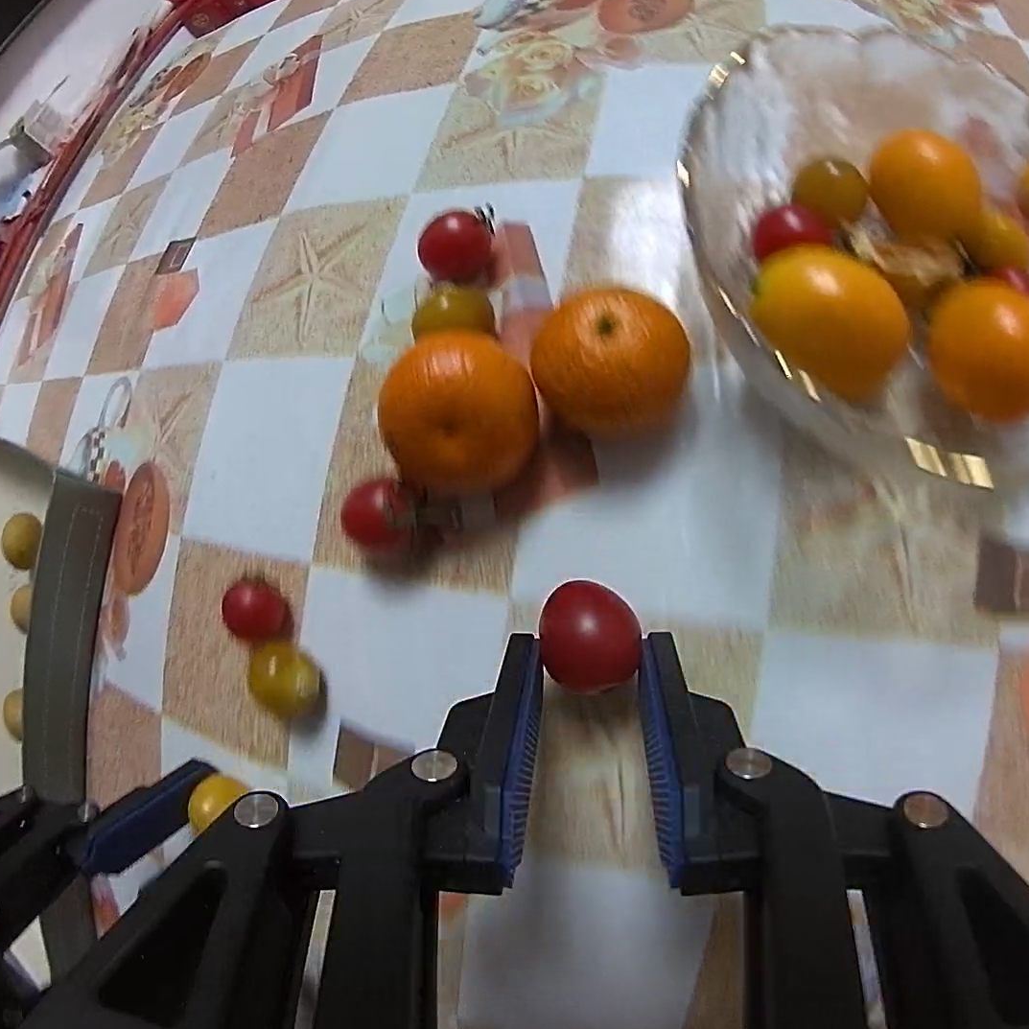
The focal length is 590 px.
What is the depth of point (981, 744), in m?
0.112
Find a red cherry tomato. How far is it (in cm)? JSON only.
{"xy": [588, 636], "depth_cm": 11.3}
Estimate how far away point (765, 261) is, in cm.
13.0
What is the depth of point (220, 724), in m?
0.154
